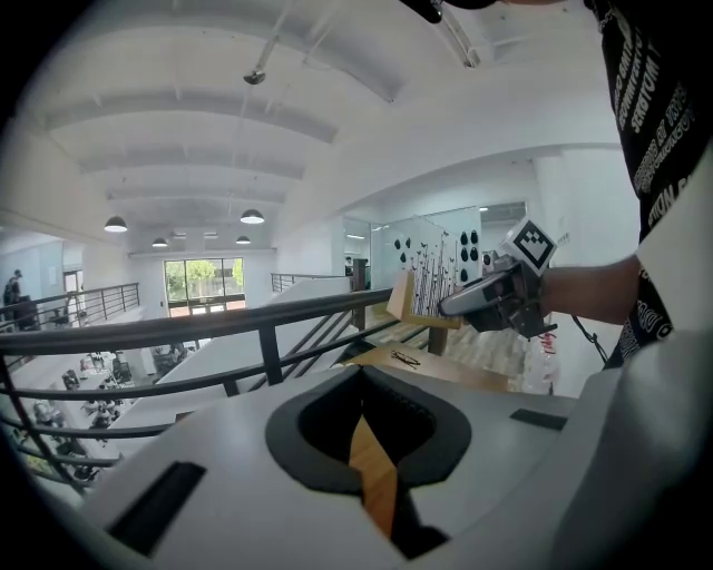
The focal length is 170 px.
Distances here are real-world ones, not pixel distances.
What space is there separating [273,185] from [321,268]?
114.92 inches

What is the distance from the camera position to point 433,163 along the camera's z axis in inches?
59.22

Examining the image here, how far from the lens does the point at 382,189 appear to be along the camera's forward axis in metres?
2.060

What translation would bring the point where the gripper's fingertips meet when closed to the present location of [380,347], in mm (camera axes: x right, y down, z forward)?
(107, 281, 724)

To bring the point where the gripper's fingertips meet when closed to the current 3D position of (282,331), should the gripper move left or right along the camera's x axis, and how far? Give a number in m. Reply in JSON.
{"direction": "left", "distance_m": 0.945}

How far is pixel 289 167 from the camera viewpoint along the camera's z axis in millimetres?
3615

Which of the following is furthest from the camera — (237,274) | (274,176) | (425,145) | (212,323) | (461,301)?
(237,274)

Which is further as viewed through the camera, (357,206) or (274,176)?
(274,176)

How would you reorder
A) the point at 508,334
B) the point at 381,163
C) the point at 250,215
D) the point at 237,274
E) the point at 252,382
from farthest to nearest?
1. the point at 237,274
2. the point at 250,215
3. the point at 508,334
4. the point at 381,163
5. the point at 252,382

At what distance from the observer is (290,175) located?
3.690 meters

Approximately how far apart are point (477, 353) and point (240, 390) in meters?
3.116

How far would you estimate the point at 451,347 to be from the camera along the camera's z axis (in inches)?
84.20

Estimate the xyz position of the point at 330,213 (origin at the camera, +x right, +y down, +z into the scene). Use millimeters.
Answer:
(-531, -1345, 3058)

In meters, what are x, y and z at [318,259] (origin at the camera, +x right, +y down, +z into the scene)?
(-0.962, -0.566, 3.963)

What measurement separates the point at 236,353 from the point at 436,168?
300.2 centimetres

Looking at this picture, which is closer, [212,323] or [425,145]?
[212,323]

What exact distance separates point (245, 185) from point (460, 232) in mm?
5517

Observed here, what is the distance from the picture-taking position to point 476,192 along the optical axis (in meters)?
2.188

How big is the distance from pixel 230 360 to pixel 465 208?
454.8 centimetres

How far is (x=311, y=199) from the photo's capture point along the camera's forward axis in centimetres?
355.1

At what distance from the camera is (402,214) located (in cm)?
382.3

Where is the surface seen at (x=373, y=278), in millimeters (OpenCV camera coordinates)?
(420, -122, 4498)

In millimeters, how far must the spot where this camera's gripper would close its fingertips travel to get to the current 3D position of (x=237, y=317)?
563

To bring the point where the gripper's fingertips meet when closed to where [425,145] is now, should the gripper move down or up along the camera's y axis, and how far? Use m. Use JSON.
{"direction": "up", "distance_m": 1.625}

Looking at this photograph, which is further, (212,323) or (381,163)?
(381,163)

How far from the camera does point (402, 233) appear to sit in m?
4.073

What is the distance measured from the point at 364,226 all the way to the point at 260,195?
11.086ft
